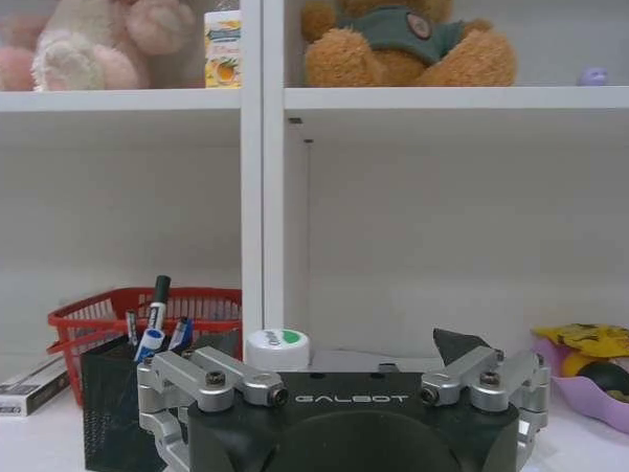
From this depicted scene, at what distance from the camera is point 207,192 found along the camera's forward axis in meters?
0.61

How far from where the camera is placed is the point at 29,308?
64.7cm

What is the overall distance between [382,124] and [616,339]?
1.289ft

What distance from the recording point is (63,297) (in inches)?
25.24

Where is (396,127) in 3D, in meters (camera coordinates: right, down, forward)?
(0.086, -0.115, 0.434)

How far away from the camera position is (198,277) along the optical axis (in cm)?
62.1

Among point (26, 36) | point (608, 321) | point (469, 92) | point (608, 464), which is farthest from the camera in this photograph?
point (608, 321)

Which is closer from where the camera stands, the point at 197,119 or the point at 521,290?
the point at 197,119

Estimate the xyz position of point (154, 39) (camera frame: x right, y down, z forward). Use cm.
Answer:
(-18.2, -22.4, 46.9)

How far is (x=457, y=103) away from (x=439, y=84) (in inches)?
2.70

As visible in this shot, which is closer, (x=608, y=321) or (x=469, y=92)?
(x=469, y=92)

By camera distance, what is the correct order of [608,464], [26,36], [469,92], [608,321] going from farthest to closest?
[608,321]
[26,36]
[608,464]
[469,92]

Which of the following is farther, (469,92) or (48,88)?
(48,88)

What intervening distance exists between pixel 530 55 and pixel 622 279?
34.3cm

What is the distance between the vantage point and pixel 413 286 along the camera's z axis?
0.60 m

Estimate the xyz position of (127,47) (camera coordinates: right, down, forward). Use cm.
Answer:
(-22.1, -22.3, 48.6)

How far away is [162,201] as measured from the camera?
0.62 metres

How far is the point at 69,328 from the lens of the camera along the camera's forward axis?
0.45 m

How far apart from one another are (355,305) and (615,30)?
0.52 meters

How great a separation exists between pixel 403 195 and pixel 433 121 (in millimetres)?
192

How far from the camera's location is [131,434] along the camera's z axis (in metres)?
0.35

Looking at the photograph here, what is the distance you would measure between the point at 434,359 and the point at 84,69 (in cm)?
55.7

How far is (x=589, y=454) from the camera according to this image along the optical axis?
0.40 m
